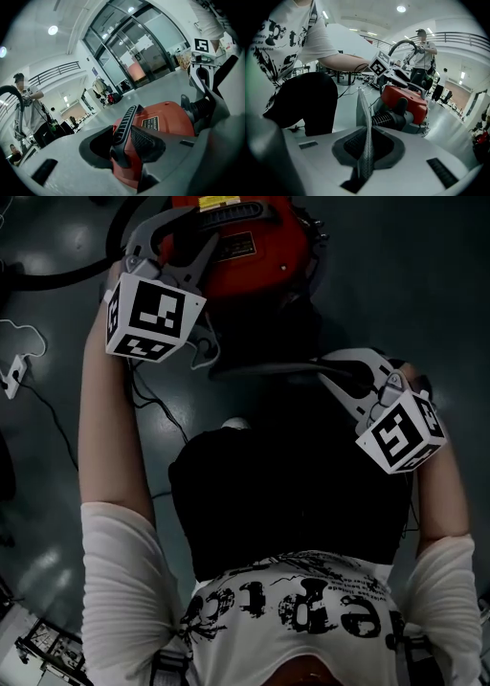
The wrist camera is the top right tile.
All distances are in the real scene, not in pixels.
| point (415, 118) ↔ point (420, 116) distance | 2.0 centimeters |
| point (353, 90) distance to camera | 132.3 centimeters |
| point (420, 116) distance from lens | 14.8 centimeters |
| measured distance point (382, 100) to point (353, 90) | 117.8 centimeters |
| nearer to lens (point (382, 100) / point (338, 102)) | point (382, 100) |
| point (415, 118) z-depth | 15.8 centimeters |
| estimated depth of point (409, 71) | 151.1 centimeters |
